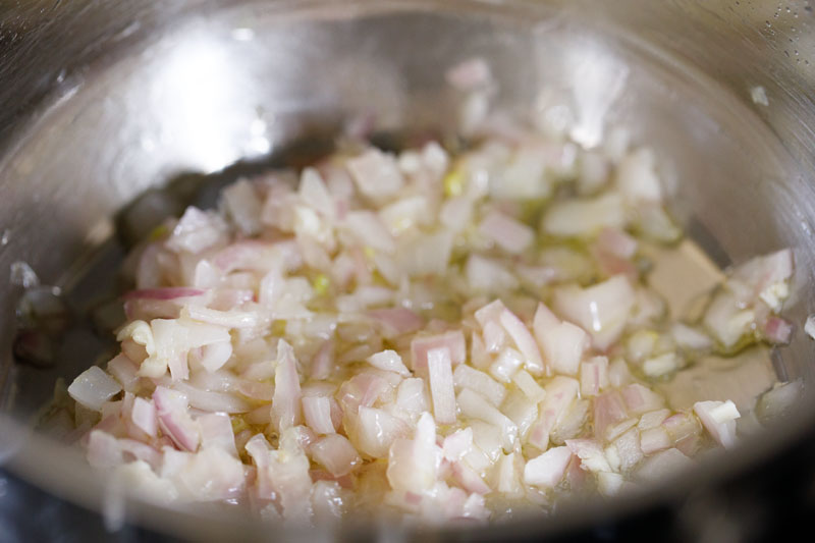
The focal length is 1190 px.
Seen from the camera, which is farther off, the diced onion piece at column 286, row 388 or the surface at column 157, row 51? surface at column 157, row 51
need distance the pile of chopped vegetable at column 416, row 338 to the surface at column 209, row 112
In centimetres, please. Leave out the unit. 7
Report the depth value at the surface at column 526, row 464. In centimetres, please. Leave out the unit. 18
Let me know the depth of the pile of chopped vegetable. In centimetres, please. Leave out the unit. 20
